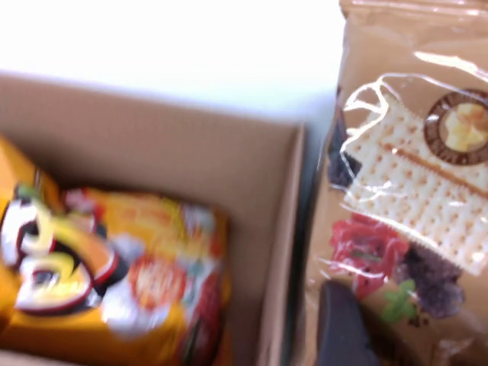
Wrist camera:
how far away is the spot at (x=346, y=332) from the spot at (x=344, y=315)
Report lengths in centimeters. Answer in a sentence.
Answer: The actual distance between the spot at (x=344, y=315) and the spot at (x=346, y=332) is close to 0.6 centimetres.
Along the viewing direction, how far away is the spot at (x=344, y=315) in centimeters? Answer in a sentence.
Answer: The spot at (x=344, y=315) has a depth from the camera of 9.7 centimetres.
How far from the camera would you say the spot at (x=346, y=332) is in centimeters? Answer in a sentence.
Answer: As far as I can tell, the spot at (x=346, y=332) is 9.1 centimetres from the camera.
